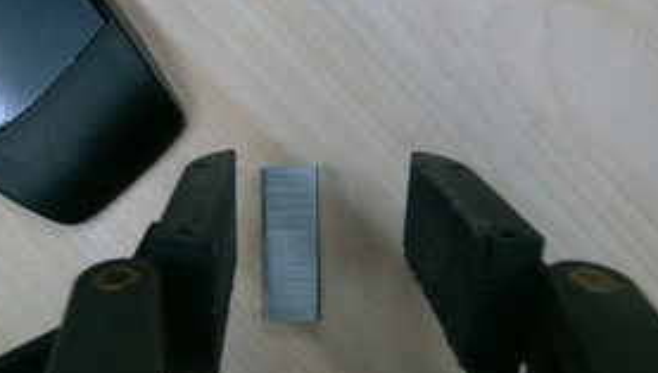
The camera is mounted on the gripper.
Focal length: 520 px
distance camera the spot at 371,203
Around 12.5 cm.
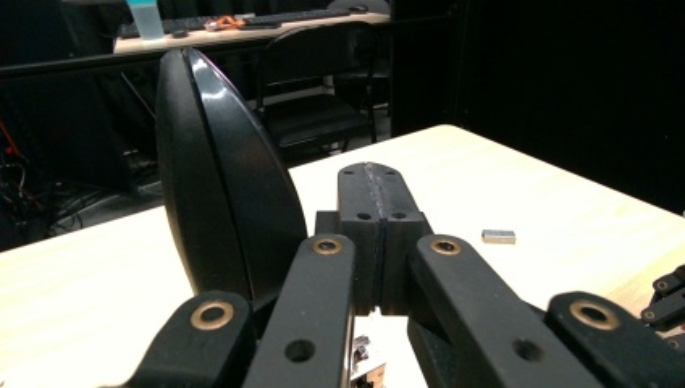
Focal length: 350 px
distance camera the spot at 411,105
Around 162.8 cm.
